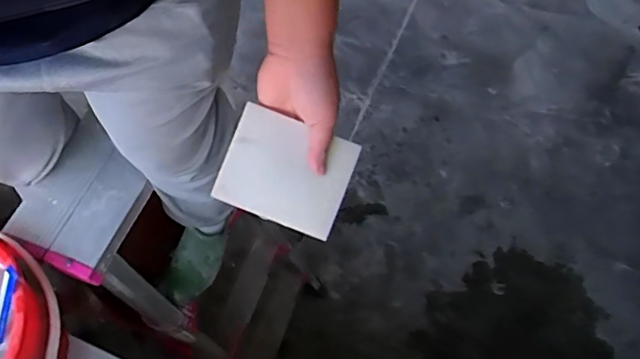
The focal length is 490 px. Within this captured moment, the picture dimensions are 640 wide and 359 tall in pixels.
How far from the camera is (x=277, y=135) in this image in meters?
0.47

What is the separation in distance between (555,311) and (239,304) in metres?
1.20

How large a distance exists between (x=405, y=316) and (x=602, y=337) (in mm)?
715

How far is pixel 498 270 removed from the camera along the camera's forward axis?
6.077 feet

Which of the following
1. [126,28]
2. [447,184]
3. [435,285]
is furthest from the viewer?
[447,184]

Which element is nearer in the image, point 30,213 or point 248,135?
point 248,135

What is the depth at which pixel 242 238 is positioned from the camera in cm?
133.2

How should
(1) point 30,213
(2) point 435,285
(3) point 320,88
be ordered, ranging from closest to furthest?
(3) point 320,88, (1) point 30,213, (2) point 435,285

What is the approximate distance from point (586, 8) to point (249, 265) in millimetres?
2099

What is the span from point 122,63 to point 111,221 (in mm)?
309

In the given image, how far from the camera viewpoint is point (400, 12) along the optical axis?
2302 millimetres

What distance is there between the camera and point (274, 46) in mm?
438

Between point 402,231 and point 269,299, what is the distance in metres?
0.60

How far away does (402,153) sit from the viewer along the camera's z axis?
1948 millimetres

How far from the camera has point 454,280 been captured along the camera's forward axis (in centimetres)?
184.1

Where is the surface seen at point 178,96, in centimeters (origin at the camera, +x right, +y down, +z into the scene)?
(-15.8, -9.2, 54.9)

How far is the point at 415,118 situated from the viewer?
2014mm

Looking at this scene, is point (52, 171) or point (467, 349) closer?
point (52, 171)

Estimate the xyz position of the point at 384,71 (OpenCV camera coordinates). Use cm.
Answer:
(28.7, -47.9, 219.7)

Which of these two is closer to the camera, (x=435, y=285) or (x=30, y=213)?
(x=30, y=213)

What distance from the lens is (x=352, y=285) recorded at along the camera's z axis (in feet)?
5.99

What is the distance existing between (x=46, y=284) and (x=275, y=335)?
39.49 inches

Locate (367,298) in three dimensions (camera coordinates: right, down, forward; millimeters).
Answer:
(176, 440, 1829)
